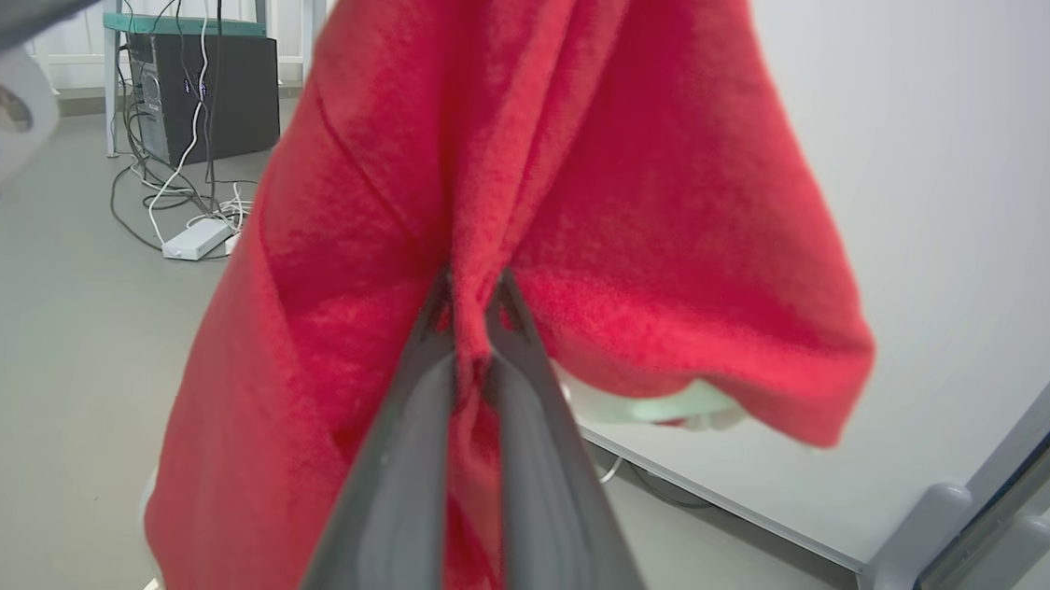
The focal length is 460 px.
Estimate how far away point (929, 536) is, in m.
0.496
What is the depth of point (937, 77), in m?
0.387
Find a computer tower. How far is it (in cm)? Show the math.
Location: (239, 87)
Edge pixels: (134, 96), (277, 90)
Size in pixels = √((277 − 134)² + (96 − 90)²) = 143 px
Real size ≈ 56.7 cm
Distance from the camera = focal length × real size / size in pixels = 460 × 56.7 / 143 = 182.4 cm
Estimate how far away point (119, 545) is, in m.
0.533
